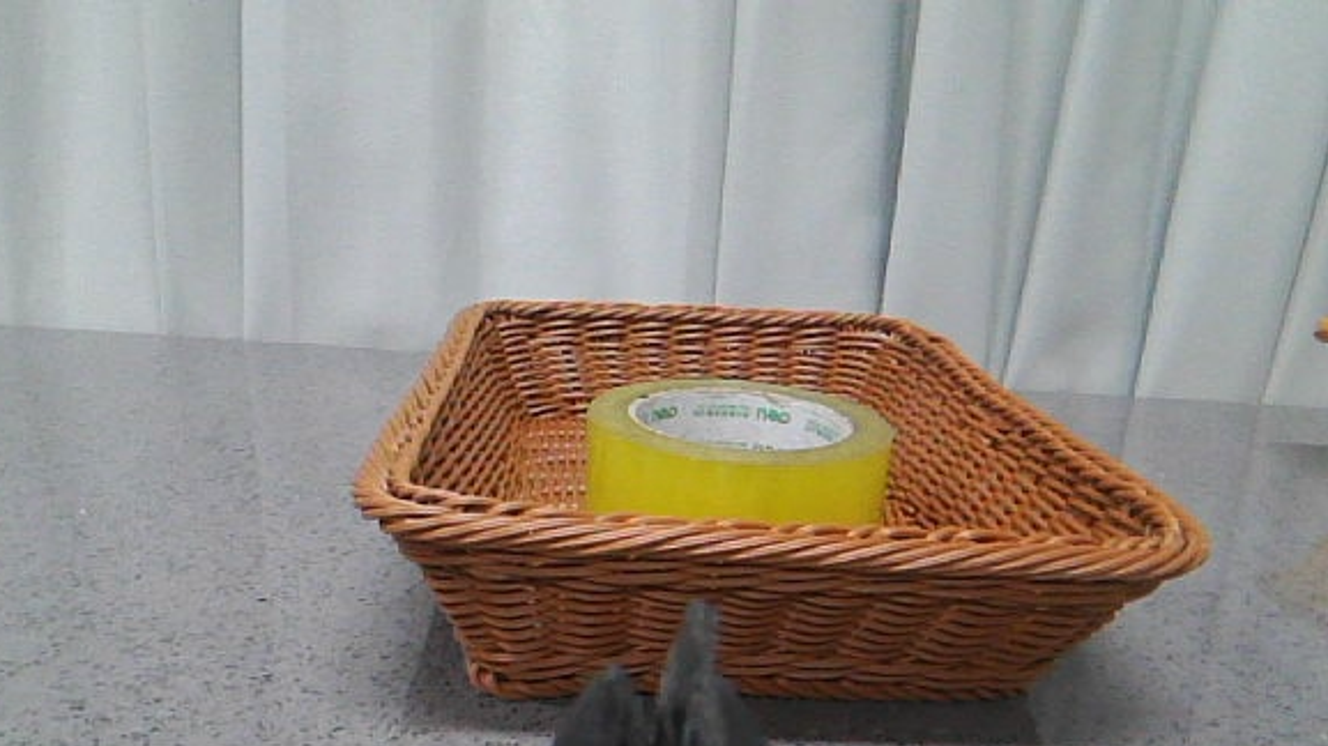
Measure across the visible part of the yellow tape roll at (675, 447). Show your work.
Actual size: about 10.3 cm
Opposite edges: (588, 442), (887, 458)
Size in pixels = sqrt((887 - 588)^2 + (458 - 442)^2) = 299 px
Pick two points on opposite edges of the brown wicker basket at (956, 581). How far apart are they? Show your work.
Actual size: about 24.0 cm
Opposite edges: (357, 499), (1168, 499)
Size in pixels = 1168 - 357 = 811 px
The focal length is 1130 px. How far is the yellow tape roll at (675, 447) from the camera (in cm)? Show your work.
Distance = focal length * actual size / size in pixels = 1130 * 10.3 / 299 = 38.9 cm
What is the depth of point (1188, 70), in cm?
74.7
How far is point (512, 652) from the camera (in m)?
0.32
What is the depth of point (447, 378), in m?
0.44
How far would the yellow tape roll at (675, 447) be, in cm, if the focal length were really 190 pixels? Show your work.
Distance = focal length * actual size / size in pixels = 190 * 10.3 / 299 = 6.5 cm
